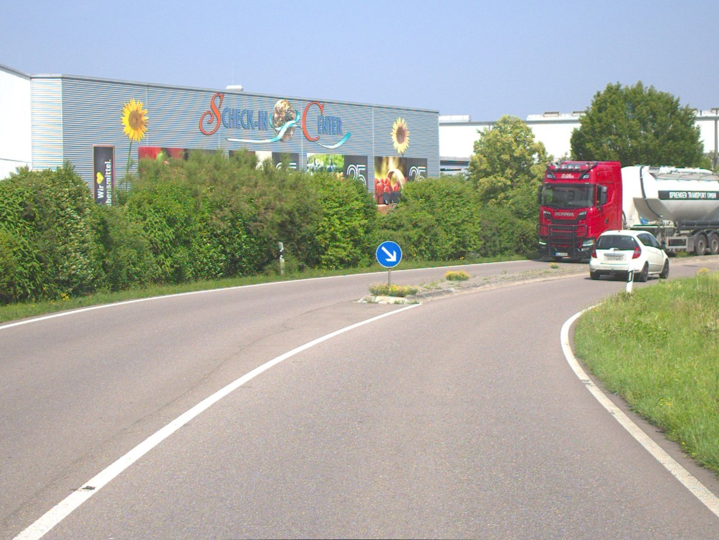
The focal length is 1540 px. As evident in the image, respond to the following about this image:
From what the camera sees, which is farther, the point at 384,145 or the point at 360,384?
the point at 384,145

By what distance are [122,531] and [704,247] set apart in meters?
60.6

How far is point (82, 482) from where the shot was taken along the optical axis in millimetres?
9494

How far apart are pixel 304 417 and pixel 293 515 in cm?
460

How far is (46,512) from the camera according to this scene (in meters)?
8.50

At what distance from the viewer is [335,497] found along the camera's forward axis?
30.2 feet

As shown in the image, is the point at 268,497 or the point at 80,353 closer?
the point at 268,497

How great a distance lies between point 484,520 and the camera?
28.2 ft

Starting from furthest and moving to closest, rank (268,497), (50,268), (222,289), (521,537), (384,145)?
(384,145)
(222,289)
(50,268)
(268,497)
(521,537)

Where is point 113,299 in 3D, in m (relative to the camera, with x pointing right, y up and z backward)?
(-4.91, -0.58, -30.71)

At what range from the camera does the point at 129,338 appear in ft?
72.4

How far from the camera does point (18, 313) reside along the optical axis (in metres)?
25.1

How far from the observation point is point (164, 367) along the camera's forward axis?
17668 mm

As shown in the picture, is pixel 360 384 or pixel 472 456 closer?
pixel 472 456

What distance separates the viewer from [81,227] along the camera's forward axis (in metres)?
31.1

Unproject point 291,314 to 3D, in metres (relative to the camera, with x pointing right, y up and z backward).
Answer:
(-1.27, -0.83, -28.91)

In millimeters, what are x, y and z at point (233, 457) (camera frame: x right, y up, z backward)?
(-881, -1300, -10739)

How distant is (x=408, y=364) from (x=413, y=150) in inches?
2298

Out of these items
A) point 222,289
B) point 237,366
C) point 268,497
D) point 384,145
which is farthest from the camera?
point 384,145

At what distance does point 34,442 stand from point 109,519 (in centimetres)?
300

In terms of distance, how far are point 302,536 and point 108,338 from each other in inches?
568

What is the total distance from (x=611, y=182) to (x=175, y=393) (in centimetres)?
4632

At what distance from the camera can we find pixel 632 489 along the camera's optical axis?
975cm
